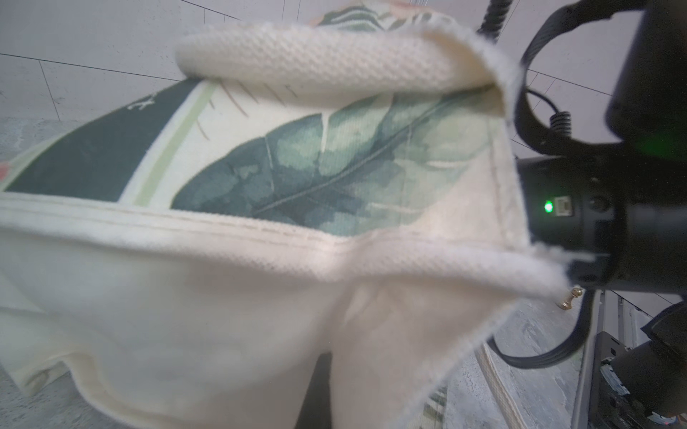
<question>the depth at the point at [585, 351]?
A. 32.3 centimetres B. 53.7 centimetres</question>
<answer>A. 32.3 centimetres</answer>
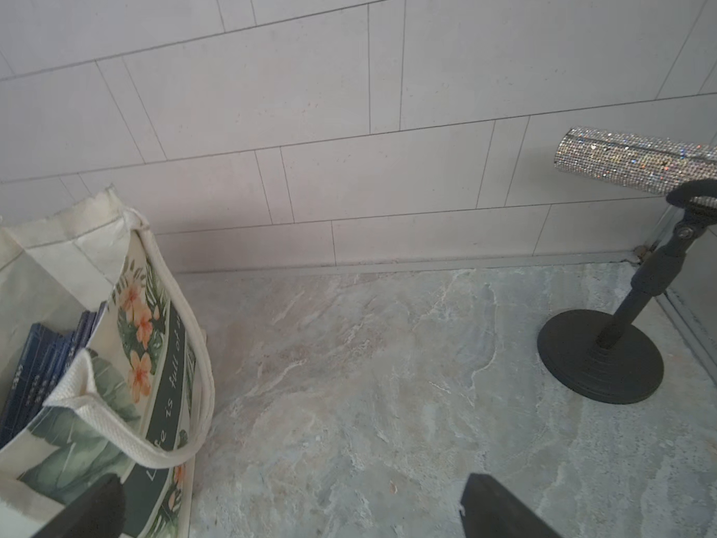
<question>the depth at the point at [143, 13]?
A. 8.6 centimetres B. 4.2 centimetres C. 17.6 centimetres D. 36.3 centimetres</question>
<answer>D. 36.3 centimetres</answer>
